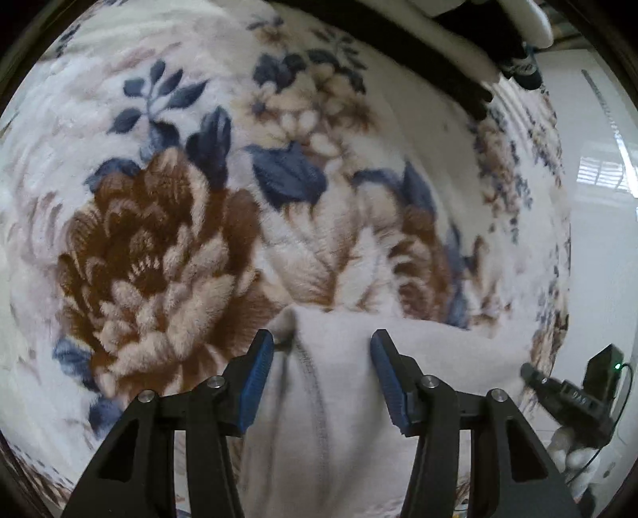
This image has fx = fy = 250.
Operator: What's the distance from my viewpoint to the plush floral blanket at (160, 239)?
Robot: Maybe 11.5 centimeters.
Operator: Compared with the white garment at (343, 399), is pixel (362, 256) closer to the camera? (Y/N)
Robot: N
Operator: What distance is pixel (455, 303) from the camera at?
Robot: The camera is 19.5 centimeters from pixel (455, 303).
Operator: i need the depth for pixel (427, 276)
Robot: Maybe 18.3 centimeters.
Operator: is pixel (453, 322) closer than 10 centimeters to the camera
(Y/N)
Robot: N
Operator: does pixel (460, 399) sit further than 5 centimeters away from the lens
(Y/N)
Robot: Y
